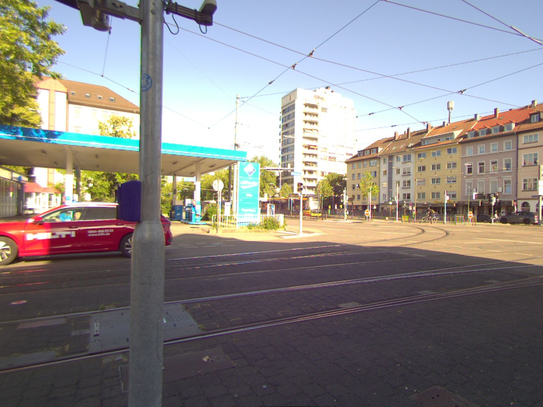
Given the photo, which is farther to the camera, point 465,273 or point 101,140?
point 101,140

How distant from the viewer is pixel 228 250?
1019 cm

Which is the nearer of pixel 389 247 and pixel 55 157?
pixel 389 247

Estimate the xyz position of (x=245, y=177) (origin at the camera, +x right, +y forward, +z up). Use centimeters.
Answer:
(-150, 1994, 147)

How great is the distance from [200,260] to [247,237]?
761 centimetres

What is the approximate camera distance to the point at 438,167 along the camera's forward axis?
65197mm

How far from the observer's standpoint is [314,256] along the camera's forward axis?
900cm

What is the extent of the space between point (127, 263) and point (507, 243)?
45.2ft

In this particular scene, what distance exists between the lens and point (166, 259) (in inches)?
333

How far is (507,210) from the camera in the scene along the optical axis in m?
53.9

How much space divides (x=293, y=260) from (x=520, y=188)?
5888 cm

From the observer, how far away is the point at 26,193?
159ft

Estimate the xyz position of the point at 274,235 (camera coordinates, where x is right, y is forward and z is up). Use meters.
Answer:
(0.14, 16.88, -1.55)

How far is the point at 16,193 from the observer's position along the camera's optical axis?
39.4 metres

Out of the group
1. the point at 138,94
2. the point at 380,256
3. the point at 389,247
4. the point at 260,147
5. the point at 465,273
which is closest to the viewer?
the point at 138,94

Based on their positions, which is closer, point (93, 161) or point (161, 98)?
point (161, 98)

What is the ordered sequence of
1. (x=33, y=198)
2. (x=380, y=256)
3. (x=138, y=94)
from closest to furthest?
1. (x=138, y=94)
2. (x=380, y=256)
3. (x=33, y=198)

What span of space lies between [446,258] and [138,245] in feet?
27.8

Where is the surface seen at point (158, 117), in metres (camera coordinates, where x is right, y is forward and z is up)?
(-0.56, 1.73, 0.42)

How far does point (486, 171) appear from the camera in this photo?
5644 centimetres

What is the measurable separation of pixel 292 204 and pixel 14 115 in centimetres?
4118

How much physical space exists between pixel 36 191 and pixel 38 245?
4748 centimetres

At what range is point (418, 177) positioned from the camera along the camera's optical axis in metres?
69.5
